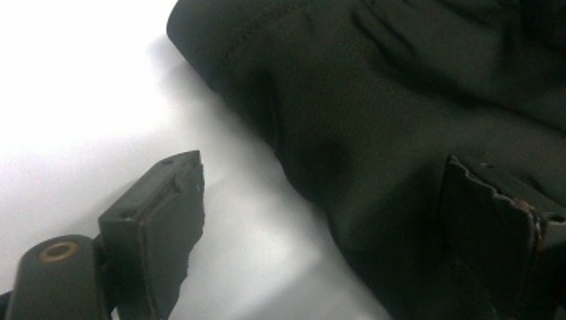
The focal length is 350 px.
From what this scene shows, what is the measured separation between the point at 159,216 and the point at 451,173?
7.2 centimetres

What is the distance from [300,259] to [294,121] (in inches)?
1.61

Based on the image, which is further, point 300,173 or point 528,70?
point 528,70

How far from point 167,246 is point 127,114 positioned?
0.062m

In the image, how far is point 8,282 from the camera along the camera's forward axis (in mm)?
87

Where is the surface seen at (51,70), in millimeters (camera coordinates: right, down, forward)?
(-77, -30, 116)

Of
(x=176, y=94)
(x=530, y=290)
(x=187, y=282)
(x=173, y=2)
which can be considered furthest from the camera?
(x=173, y=2)

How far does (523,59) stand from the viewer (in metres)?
0.154

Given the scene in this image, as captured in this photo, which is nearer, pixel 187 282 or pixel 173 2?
pixel 187 282

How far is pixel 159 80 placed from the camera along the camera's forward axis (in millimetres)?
122

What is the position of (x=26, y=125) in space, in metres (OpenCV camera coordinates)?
(-0.078, -0.010, 0.106)

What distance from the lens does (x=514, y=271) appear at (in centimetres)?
6.7

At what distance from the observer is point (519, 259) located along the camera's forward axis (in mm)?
66

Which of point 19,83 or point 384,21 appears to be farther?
point 384,21

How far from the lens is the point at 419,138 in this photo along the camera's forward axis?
9.8 cm

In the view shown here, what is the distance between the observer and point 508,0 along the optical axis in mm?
162

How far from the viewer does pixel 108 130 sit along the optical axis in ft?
0.360

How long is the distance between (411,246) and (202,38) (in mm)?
84

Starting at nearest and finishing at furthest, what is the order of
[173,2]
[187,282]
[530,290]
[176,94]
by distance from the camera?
[530,290]
[187,282]
[176,94]
[173,2]

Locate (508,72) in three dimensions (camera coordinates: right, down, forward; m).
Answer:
(0.099, -0.039, 0.148)

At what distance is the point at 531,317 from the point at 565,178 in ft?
0.247

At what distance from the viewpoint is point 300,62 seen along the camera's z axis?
0.101 m
